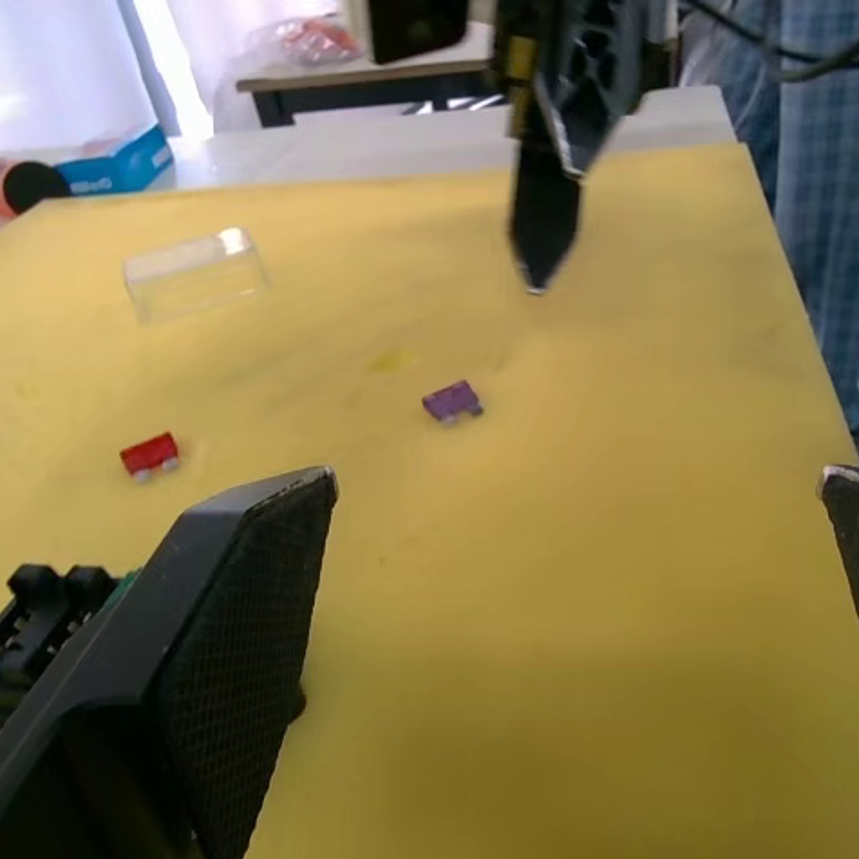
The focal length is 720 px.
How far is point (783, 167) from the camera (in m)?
0.980
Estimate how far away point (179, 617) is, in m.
0.063
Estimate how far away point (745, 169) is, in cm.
43.3
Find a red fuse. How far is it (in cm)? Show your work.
Location: (154, 453)
Edges: (127, 468), (175, 448)
Span in pixels = √((175 - 127)² + (468 - 448)²) = 52 px
True span ≈ 1.7 cm
Distance = focal length · true span / span in pixels = 720 · 1.7 / 52 = 23.5 cm
